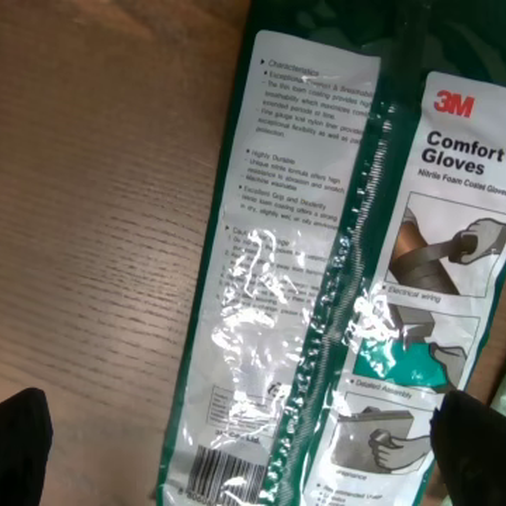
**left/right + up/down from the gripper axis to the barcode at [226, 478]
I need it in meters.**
0.005 meters left, then 0.130 meters down.

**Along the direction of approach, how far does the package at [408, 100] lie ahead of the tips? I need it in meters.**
0.116 meters.

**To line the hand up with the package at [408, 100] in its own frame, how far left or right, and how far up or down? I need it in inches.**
2.6 inches right, then 1.9 inches up.

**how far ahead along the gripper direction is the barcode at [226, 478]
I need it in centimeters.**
8.5 centimeters.

